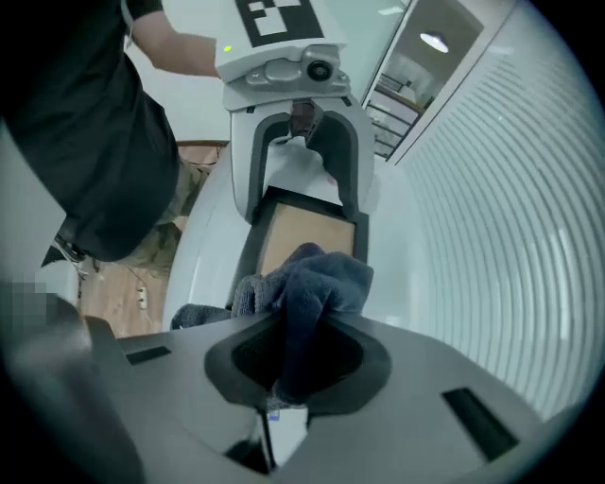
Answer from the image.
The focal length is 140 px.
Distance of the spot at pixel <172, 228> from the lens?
about 28.4 cm

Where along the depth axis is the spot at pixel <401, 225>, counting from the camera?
about 17.0 cm

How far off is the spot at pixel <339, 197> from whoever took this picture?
about 14.1 cm

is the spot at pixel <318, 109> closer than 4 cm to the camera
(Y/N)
N

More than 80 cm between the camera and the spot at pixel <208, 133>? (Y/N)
Y

